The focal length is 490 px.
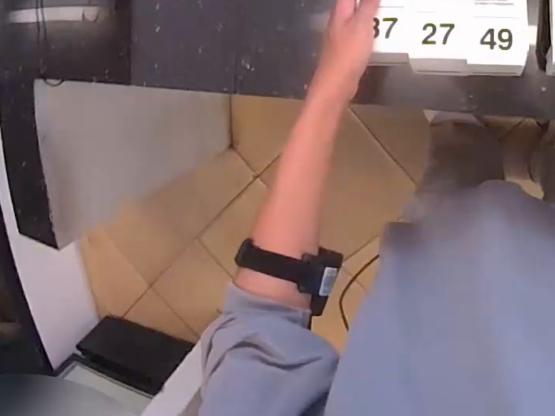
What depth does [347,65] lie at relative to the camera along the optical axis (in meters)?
0.458

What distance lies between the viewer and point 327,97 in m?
0.459

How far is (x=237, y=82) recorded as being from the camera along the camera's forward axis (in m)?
0.638

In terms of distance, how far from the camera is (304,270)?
1.438ft

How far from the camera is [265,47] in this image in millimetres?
605

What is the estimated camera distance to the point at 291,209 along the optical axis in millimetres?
442

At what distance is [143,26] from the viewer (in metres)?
0.667

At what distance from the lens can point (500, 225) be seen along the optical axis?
1.491 ft
